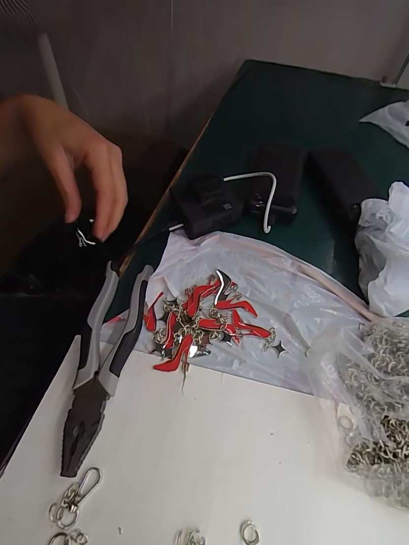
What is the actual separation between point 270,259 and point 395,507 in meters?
0.245

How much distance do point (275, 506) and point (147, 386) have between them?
0.140 meters

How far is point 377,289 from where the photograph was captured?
0.961 ft

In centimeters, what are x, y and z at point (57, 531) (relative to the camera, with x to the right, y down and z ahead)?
(-10.7, 18.9, 20.5)

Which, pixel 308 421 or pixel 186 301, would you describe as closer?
pixel 308 421

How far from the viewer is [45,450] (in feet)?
0.771

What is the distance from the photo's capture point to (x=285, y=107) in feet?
3.000

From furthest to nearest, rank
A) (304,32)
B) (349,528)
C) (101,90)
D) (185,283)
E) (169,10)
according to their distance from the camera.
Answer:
(101,90) → (169,10) → (304,32) → (185,283) → (349,528)

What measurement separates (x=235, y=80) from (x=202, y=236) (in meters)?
0.691

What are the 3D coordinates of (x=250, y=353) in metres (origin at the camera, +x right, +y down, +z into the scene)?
(0.047, 0.083, 0.288)

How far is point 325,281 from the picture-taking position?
0.331 meters

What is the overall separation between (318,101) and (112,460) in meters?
0.925

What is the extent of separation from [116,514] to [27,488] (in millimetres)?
72

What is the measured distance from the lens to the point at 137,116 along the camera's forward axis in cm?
107.7

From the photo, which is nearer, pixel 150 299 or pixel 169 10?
pixel 150 299

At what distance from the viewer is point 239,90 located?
89.1cm

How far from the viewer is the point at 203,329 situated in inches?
11.56

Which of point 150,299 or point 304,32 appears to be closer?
point 150,299

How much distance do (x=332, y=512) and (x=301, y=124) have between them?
1.026m

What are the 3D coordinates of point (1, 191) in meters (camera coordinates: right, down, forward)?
(-0.399, -0.159, 0.551)

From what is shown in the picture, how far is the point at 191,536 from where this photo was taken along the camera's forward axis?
206 millimetres

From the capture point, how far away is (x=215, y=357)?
28.4 cm

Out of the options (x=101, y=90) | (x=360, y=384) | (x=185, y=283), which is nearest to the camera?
(x=360, y=384)
